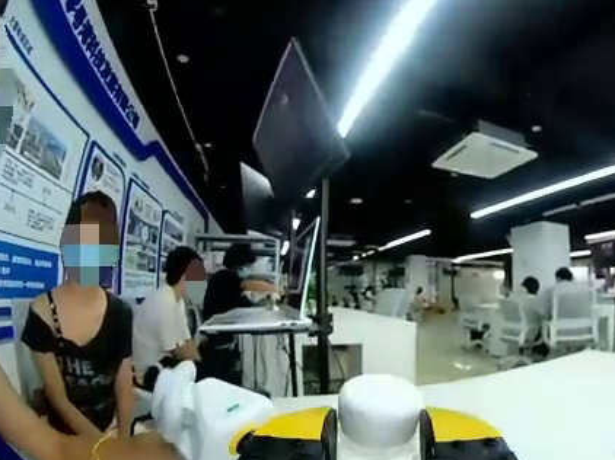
Camera distance of pixel (507, 364)? Reply in plain English.
Answer:
The camera is 2.59 m from pixel (507, 364).
Measure pixel (114, 297) to pixel (507, 364), straight line. Reply in plain English.
Answer:
They're about 3.50 m apart.
Q: distance between pixel (570, 67) and pixel (213, 428)? Reply in plain English.
Answer:
Roughly 3.08 m.
Compute the depth of pixel (114, 297) in camera coordinates. Reply in plain English.
Answer:
Pixel (114, 297) sits about 0.78 m away.
distance from camera to pixel (287, 176)? Reply in plain English.
Answer:
I'd estimate 1.04 m.
Work out which of pixel (172, 310) and pixel (145, 169) is closer to the camera. Reply in plain English.
Answer:
It looks like pixel (172, 310) is nearer.
What's the difference between how far pixel (570, 67) is and how far pixel (213, 428) is from the camera? Reply in plain English.
Answer:
1.49 m more distance.
